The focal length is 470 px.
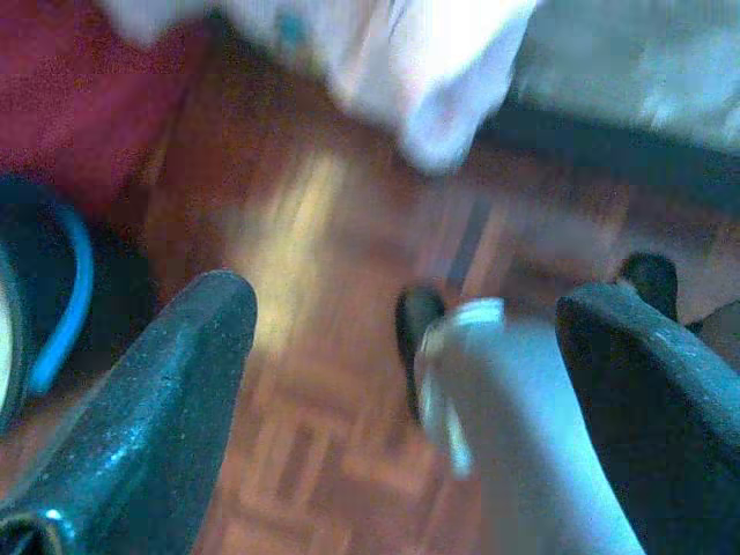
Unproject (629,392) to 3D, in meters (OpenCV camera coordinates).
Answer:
(0.042, 0.019, 0.075)

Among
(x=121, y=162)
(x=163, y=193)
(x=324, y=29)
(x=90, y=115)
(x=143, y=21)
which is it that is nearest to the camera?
(x=324, y=29)

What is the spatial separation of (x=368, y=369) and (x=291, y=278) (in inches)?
6.39

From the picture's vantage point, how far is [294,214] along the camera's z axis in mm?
623

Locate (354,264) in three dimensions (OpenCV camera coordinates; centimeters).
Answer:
(-2.5, -1.8, 63.0)

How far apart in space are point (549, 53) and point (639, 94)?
3.31 inches

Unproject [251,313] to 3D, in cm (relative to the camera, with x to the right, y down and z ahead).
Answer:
(-2.6, 0.8, 9.9)

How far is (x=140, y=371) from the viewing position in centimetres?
6.2

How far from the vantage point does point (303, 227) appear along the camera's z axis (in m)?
0.625

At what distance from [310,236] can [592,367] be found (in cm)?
55.9

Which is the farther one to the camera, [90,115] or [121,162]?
[121,162]

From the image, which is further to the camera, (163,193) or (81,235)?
(163,193)

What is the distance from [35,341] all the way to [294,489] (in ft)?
1.366

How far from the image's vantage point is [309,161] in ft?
2.013

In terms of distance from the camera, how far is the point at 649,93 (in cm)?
36.2

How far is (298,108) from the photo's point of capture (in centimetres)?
61.3

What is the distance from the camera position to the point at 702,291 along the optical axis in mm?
622

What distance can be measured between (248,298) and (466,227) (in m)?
0.552

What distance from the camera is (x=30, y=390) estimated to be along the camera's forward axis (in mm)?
375

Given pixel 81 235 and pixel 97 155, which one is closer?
pixel 81 235

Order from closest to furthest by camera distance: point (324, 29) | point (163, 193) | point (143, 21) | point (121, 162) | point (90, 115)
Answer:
point (324, 29) < point (143, 21) < point (90, 115) < point (121, 162) < point (163, 193)

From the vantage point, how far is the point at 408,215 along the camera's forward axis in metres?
0.624

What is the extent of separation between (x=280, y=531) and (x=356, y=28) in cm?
65.9
